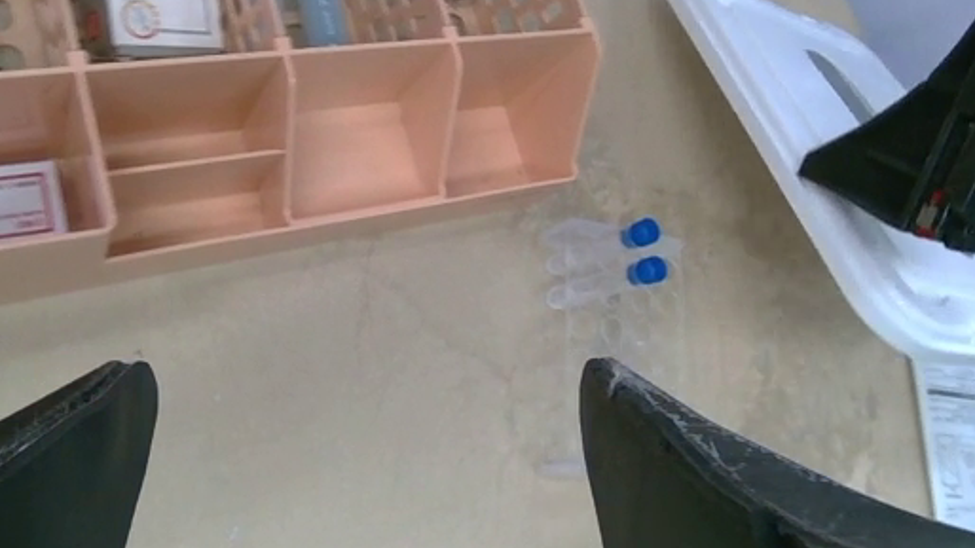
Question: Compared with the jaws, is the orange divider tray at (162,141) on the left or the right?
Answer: Left

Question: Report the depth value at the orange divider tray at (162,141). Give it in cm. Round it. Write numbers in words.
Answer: Thirty-eight centimetres

